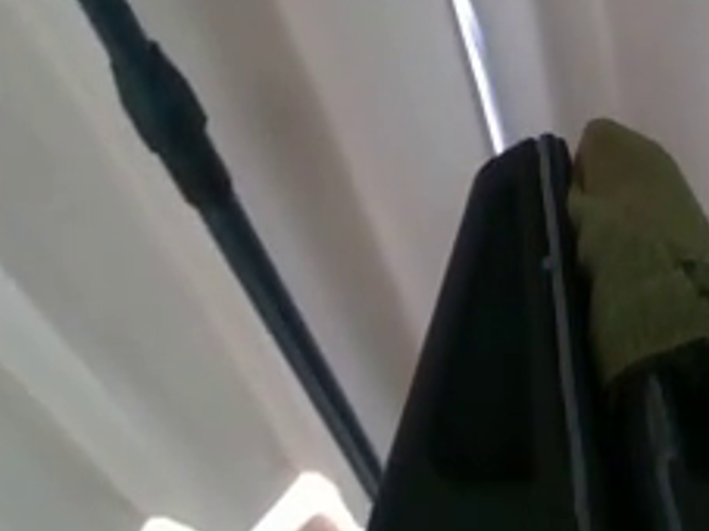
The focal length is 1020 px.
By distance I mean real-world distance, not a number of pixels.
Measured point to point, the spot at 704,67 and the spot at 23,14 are 19 in apart.
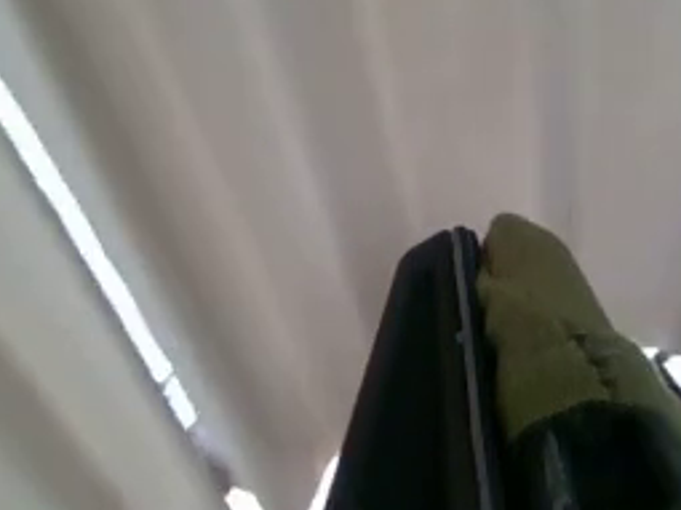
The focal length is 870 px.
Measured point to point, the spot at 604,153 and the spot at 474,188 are 6 in apart.
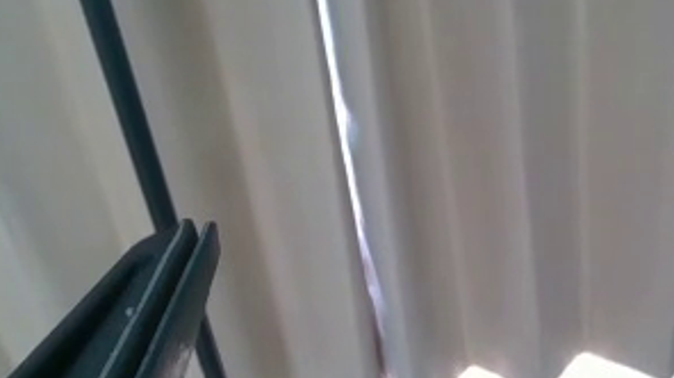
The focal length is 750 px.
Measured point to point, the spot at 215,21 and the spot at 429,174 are 11 in apart.
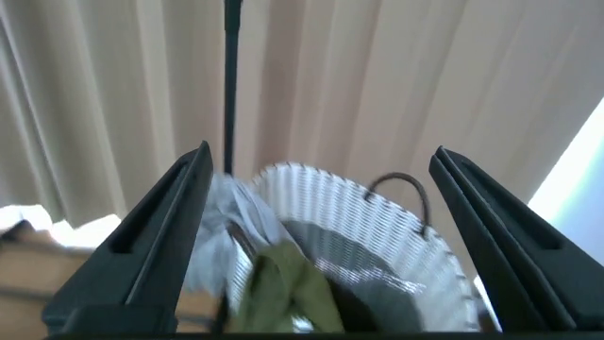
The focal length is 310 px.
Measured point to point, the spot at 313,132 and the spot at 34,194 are 32 in apart.
